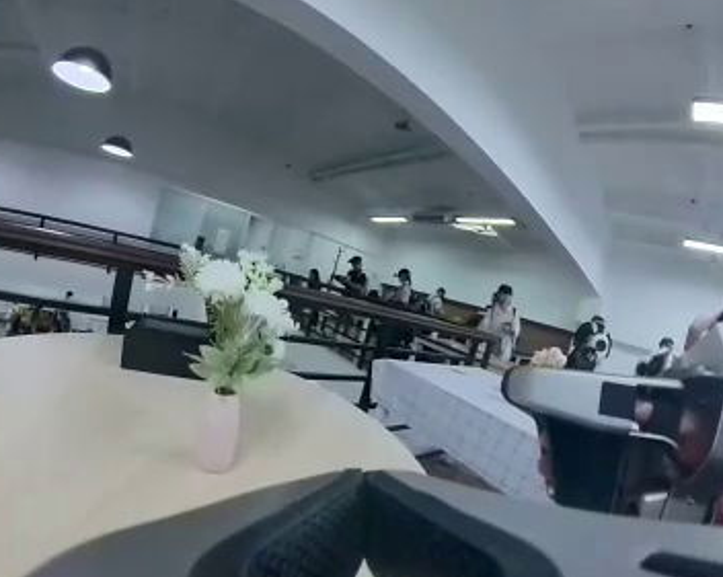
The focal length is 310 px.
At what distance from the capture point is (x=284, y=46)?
2.685m

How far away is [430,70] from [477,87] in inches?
20.16

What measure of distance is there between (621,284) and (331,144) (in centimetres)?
517.8

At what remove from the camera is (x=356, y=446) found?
58.0 cm

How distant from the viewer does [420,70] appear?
1466 millimetres

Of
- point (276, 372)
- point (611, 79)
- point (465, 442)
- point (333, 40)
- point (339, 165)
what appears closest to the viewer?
point (276, 372)

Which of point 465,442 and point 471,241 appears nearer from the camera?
point 465,442

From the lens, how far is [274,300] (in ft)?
1.374

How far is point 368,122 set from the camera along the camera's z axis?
3.834m

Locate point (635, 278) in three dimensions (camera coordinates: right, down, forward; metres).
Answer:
(4.424, -0.282, 4.070)

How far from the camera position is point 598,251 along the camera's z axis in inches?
163.61

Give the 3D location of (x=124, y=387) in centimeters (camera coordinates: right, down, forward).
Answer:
(-48.4, 18.9, 52.0)

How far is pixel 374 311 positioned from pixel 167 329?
3.511ft

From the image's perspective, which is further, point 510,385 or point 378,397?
point 378,397

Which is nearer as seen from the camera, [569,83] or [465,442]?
[465,442]

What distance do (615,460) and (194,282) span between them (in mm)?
462

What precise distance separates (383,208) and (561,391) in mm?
6393

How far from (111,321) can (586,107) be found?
409.7 centimetres

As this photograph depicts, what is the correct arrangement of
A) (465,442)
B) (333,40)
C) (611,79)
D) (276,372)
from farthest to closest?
(611,79) > (333,40) > (465,442) > (276,372)

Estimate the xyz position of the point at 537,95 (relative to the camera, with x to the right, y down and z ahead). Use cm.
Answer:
(153.1, -175.2, 235.1)

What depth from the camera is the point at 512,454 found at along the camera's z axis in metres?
0.909

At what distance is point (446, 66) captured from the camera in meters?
1.613

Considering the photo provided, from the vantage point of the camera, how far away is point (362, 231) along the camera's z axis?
6319 mm
